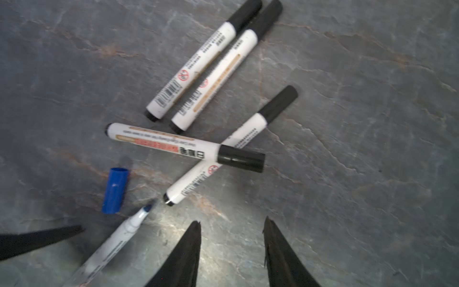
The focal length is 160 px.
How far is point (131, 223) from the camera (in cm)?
13.3
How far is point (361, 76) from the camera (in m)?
0.142
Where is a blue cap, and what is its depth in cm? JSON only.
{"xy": [118, 173], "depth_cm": 13.7}
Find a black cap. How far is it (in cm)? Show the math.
Position in the image: (243, 158)
Edges: (218, 153), (263, 163)
Apparent size = sqrt((263 - 218)**2 + (163 - 153)**2) = 46 px
True size ~ 3.3 cm
Depth = focal length * true size / apparent size = 160 * 3.3 / 46 = 11.5 cm
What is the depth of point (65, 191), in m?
0.149
